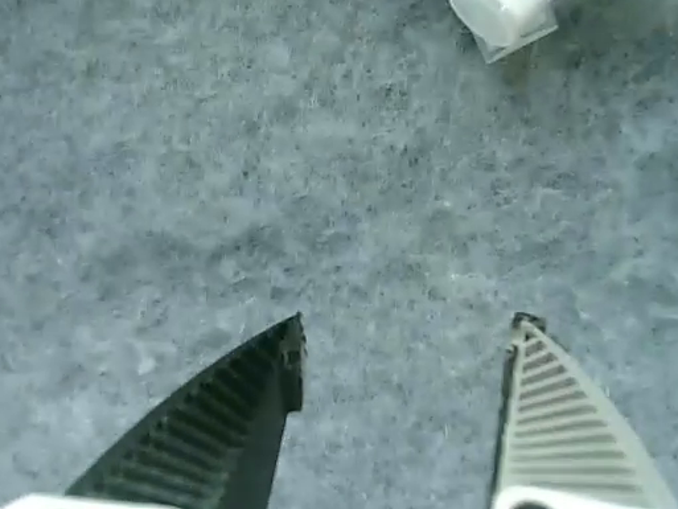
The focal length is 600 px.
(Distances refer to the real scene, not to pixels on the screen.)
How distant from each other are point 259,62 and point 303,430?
0.104 meters

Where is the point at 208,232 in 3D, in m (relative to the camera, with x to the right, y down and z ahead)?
(-0.037, -0.006, 0.168)

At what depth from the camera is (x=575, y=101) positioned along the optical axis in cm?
15.1

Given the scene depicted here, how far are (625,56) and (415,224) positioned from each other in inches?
2.54

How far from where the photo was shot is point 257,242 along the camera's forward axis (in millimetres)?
167

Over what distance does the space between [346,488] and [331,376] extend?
34 mm

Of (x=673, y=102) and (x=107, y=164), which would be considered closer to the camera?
(x=673, y=102)

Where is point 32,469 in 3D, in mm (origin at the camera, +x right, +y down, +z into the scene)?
(-97, 68, 187)

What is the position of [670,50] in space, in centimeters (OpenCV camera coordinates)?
(8.0, -4.9, 14.6)

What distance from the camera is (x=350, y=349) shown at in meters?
0.168

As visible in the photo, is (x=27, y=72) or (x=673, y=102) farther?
(x=27, y=72)

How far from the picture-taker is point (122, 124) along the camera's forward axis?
0.167 meters

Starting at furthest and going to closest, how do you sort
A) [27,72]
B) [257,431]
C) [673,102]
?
1. [27,72]
2. [673,102]
3. [257,431]

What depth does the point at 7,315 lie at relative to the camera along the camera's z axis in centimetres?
18.1

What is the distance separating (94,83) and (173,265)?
0.182 feet

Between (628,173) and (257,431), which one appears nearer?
(257,431)

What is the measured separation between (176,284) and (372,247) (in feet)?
0.190

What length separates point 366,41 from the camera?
0.155m

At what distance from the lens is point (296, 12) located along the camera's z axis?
0.156m

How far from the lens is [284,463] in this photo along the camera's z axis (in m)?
0.176

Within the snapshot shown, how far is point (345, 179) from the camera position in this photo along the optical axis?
16.1 centimetres

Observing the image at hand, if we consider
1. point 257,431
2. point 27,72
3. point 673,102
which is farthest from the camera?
point 27,72
